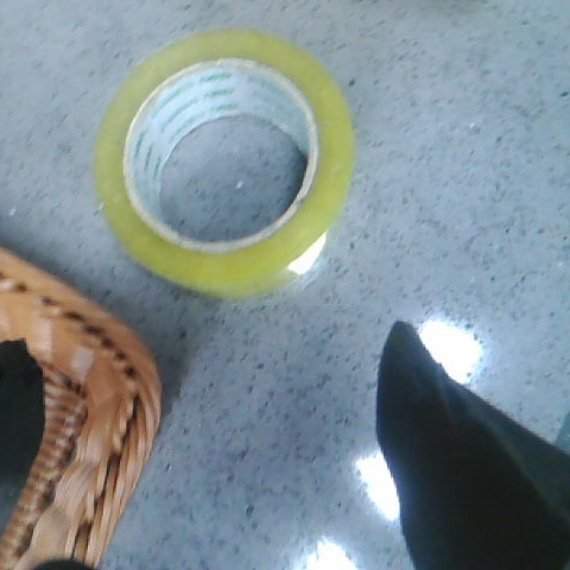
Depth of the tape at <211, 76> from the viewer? 10.1 inches
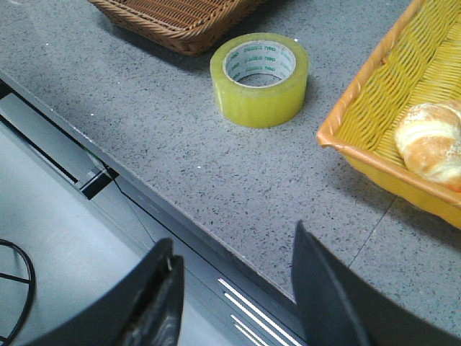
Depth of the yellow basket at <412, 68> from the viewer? 16.0 inches
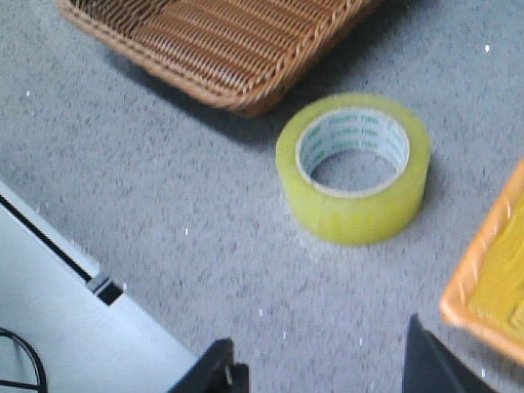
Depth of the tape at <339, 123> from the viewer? 15.5 inches
